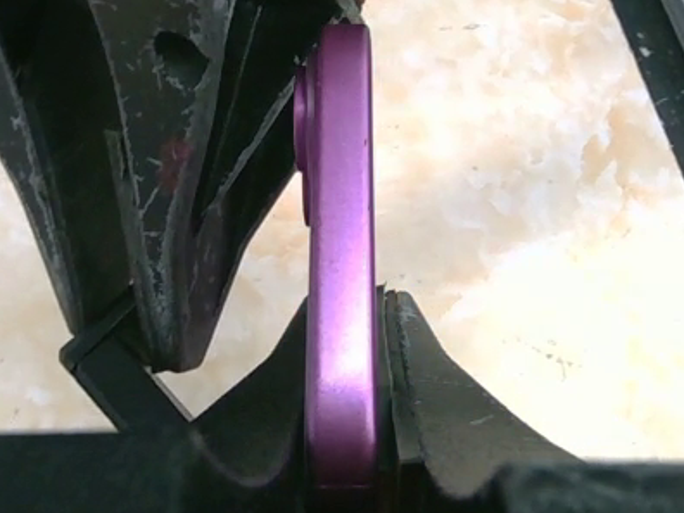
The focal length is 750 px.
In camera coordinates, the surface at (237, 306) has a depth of 0.372 metres.
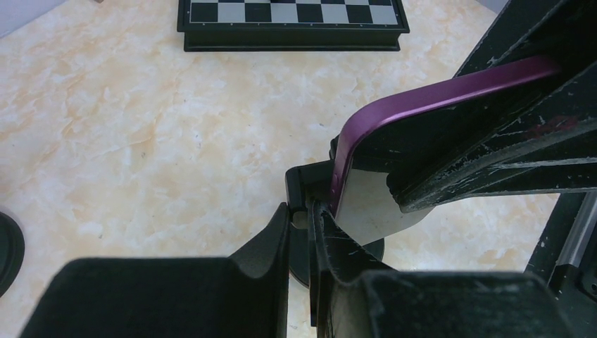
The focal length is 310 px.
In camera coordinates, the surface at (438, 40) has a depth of 0.479 metres.
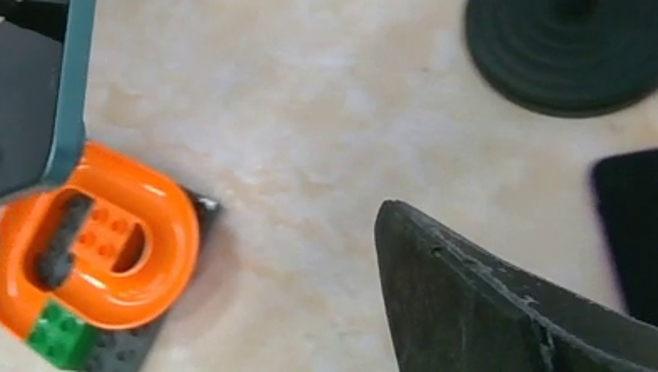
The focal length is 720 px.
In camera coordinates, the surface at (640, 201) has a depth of 0.373 metres.
